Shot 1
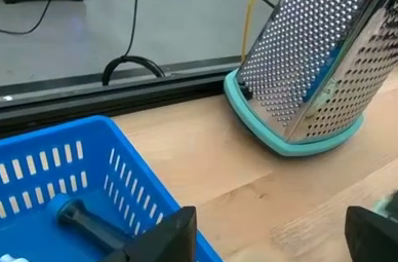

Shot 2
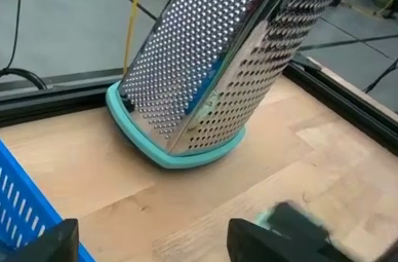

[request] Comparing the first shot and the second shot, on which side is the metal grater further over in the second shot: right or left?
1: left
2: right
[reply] 1
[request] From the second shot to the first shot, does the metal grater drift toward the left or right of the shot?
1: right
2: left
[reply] 1
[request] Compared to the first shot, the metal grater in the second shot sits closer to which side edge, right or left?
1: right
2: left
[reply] 2
